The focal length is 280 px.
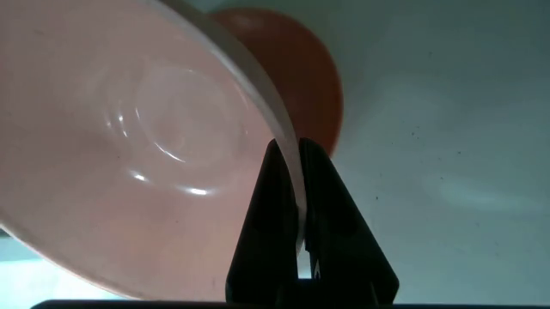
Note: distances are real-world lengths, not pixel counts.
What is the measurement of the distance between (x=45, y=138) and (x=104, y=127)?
0.03m

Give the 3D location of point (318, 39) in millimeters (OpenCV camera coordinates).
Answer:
(27, -74, 179)

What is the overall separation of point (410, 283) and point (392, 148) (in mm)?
80

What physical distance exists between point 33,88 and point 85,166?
0.05 meters

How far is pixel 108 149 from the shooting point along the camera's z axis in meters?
0.17

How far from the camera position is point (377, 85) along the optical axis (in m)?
0.18

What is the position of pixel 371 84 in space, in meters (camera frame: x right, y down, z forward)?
(0.063, -0.047, 0.184)

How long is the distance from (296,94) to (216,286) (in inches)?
4.85

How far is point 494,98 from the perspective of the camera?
17.4 centimetres

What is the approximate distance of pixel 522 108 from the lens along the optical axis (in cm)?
17.0

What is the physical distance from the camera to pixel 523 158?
0.17m

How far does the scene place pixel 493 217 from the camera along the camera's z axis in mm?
159

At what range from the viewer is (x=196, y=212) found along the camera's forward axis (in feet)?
0.57

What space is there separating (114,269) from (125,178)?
5.3cm

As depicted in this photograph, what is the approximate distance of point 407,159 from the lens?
17.9 cm

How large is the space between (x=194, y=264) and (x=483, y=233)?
6.43 inches

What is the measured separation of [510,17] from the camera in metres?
0.17

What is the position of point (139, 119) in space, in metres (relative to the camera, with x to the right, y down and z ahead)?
(-0.080, -0.021, 0.166)
